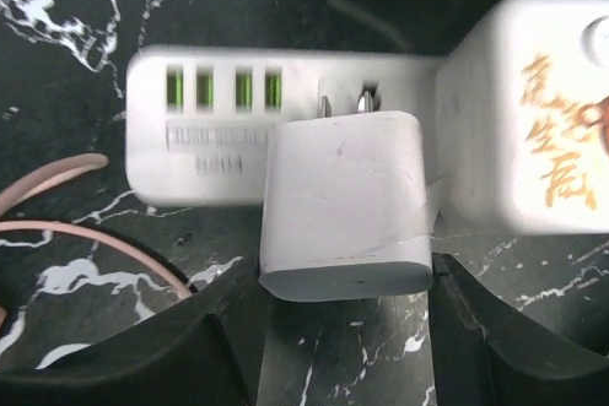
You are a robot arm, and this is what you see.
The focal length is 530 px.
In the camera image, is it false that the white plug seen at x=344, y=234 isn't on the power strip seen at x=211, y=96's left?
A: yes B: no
B
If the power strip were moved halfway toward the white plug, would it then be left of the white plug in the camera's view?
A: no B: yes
B
